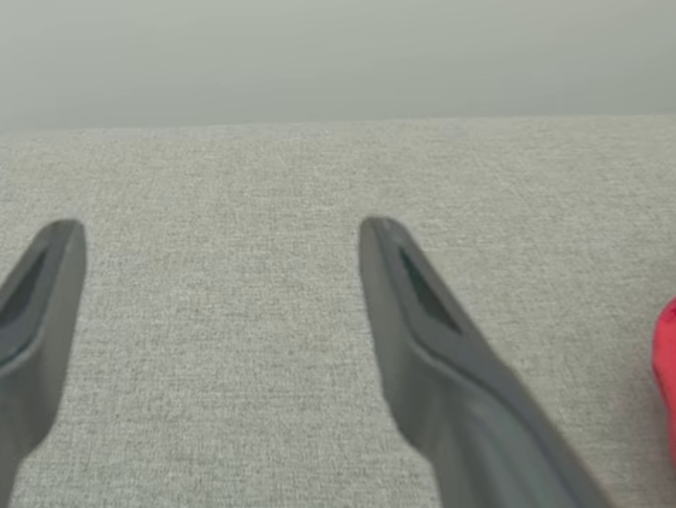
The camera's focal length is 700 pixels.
Query: How far is it from the point at (598, 19) over to the point at (401, 144)?
[A] 5.7 inches
[B] 14.4 inches
[C] 9.0 inches
[D] 22.8 inches
Result: B
Query: I'm wondering how far the point at (114, 152) is from the point at (509, 207).
[A] 8.9 inches
[B] 1.7 inches
[C] 5.1 inches
[D] 2.9 inches
Result: A
Query: how far away is the point at (364, 491) from the point at (457, 68)
[A] 69.7 inches
[B] 21.4 inches
[C] 11.9 inches
[D] 38.6 inches
Result: B
Query: Which object lies further away from the lens, the point at (364, 491) or the point at (401, 144)?
[A] the point at (401, 144)
[B] the point at (364, 491)
Result: A
Query: what depth is the point at (598, 19) at
[A] 6.4 inches
[B] 26.9 inches
[C] 13.2 inches
[D] 55.0 inches
Result: B
